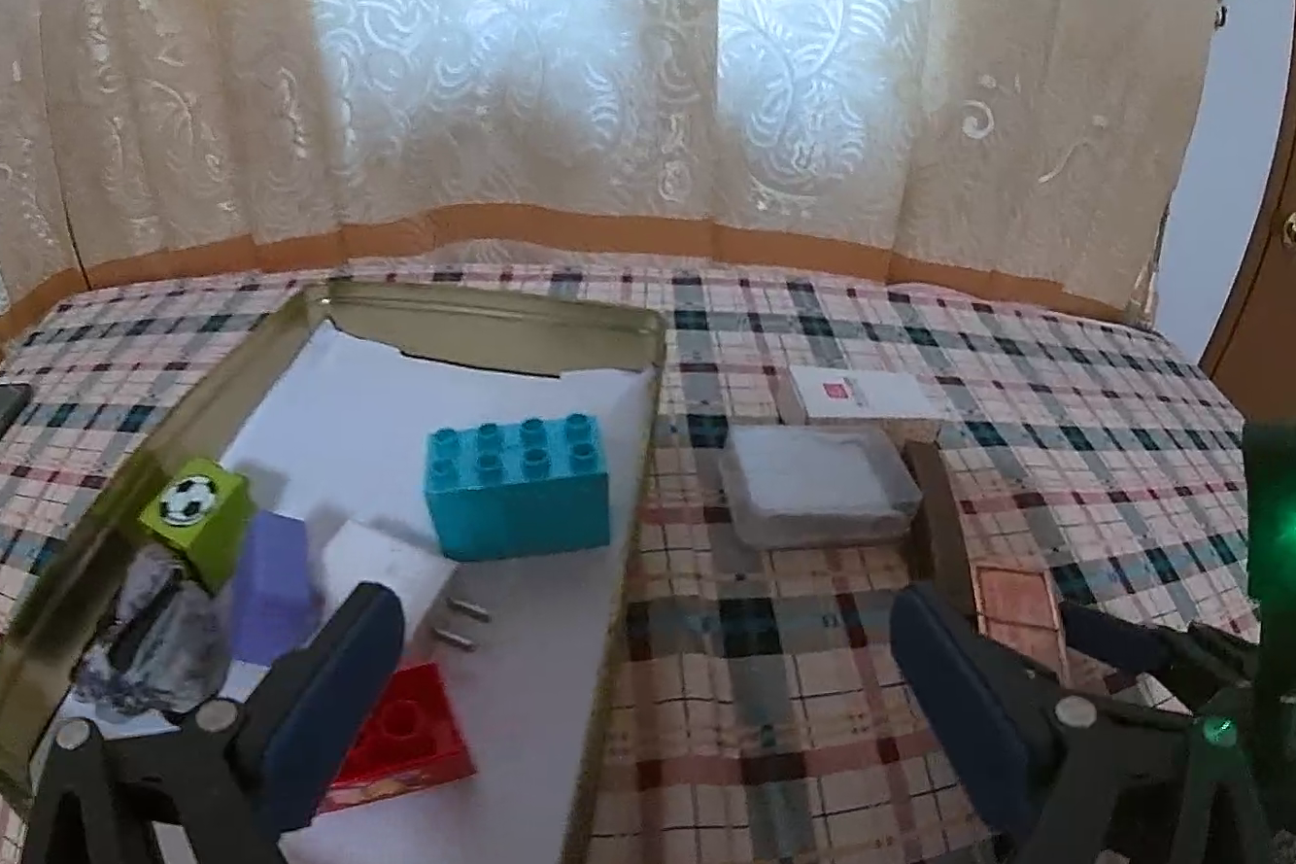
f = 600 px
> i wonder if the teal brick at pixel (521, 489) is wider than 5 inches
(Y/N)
N
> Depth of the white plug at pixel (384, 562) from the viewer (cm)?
18.2 centimeters
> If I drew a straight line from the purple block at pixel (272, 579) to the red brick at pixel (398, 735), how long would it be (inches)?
2.4 inches
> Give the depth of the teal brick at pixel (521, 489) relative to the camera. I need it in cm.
19.5 centimeters
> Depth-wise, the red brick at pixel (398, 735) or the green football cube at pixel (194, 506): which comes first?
The red brick
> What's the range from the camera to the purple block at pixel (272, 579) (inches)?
5.9 inches
